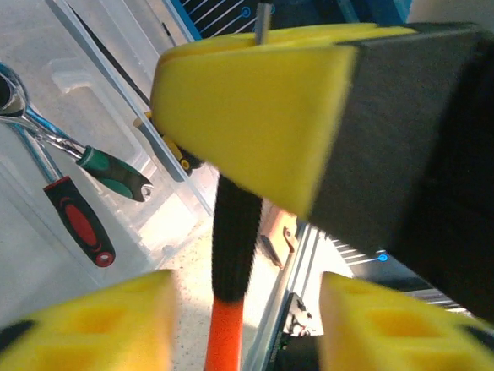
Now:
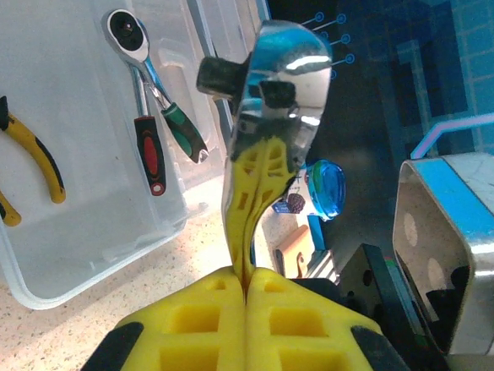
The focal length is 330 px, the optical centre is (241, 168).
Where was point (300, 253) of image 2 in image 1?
[285, 228]
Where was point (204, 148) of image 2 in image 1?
[145, 181]
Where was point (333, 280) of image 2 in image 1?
[324, 234]
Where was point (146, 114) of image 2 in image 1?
[56, 176]
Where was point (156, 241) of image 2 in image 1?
hidden
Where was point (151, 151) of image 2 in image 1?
[81, 219]
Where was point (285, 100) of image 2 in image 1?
moved
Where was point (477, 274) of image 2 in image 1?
moved
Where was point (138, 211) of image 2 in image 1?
[98, 273]
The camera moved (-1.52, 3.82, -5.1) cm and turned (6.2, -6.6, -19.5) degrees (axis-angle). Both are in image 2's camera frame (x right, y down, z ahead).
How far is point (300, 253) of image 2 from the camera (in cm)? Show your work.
Same point in image 1: (285, 228)
Lens distortion: small
Without the rotation = (285, 228) rotated by (-6.2, 6.6, 19.5) degrees = (295, 285)
Shift in y = 285 − 253 = 32 px
Pixels from centre = 285 − 168 = 117 px
Depth = (focal length × move down − pixels from centre × move ahead) ÷ shift = (330 × 3.82 − 117 × (-5.1)) ÷ 32 = (1260.6 − (-596.7)) ÷ 32 = 1857.3 ÷ 32 = 58.0 cm
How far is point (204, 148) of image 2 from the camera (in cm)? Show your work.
Same point in image 1: (145, 181)
Lens distortion: small
Without the rotation = (145, 181) rotated by (-6.2, 6.6, 19.5) degrees = (179, 190)
Shift in y = 190 − 148 = 42 px
Pixels from centre = 190 − 168 = 22 px
Depth = (focal length × move down − pixels from centre × move ahead) ÷ shift = (330 × 3.82 − 22 × (-5.1)) ÷ 42 = (1260.6 − (-112.2)) ÷ 42 = 1372.8 ÷ 42 = 32.7 cm
